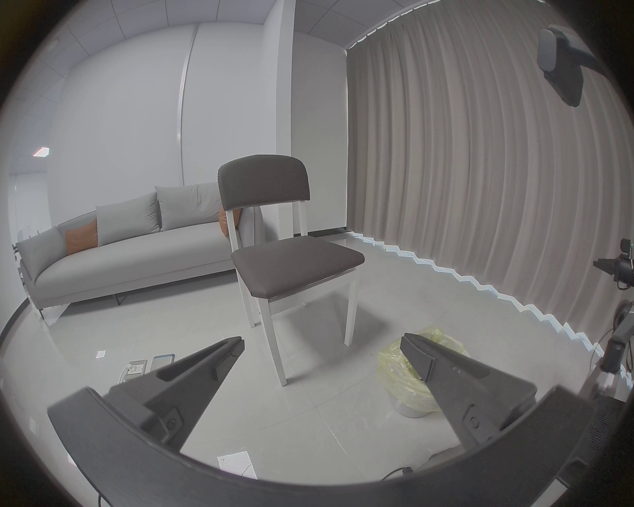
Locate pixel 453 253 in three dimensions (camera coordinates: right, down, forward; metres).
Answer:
(1.222, -0.012, 1.279)

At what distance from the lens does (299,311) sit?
955 mm

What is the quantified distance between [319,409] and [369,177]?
2168mm

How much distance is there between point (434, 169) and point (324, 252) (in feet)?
4.683

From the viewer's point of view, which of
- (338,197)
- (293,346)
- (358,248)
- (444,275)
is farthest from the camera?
(338,197)

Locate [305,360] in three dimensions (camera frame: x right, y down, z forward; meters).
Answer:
(-0.049, 0.444, 0.649)

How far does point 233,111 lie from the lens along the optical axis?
4.434 feet

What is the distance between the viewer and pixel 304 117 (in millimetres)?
1715

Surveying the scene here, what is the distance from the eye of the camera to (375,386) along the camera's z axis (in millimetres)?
522

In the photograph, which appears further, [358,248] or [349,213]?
[349,213]

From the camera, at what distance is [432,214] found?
4.519ft

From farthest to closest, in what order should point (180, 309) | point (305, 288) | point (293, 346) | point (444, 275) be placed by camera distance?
1. point (444, 275)
2. point (180, 309)
3. point (293, 346)
4. point (305, 288)

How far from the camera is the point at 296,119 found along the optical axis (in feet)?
5.508

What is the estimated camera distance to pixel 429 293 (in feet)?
3.464

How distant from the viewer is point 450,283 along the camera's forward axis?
3.803 feet

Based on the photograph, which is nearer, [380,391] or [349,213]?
[380,391]

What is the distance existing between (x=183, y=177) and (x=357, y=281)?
190.8cm

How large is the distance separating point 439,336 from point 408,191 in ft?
4.884

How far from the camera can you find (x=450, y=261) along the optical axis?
1.313 meters

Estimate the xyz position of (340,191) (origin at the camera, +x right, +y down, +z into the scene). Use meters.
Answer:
(0.327, -0.885, 2.303)

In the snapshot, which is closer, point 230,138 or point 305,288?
point 305,288

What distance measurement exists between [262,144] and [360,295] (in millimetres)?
1470

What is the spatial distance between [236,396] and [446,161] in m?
2.065
